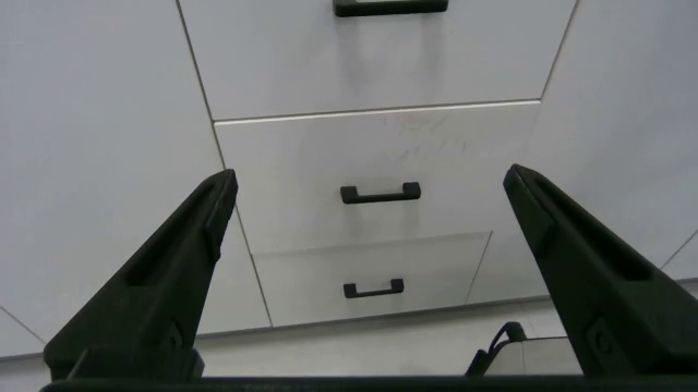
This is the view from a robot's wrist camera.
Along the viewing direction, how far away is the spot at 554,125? Around 423mm
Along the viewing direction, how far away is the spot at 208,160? Around 413mm
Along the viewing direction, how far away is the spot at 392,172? Around 451mm
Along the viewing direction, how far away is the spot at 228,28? Around 321mm
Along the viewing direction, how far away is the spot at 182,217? Around 99mm
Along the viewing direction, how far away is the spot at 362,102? Around 384mm
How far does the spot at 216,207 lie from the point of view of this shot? Around 108mm
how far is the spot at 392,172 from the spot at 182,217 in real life Around 369mm
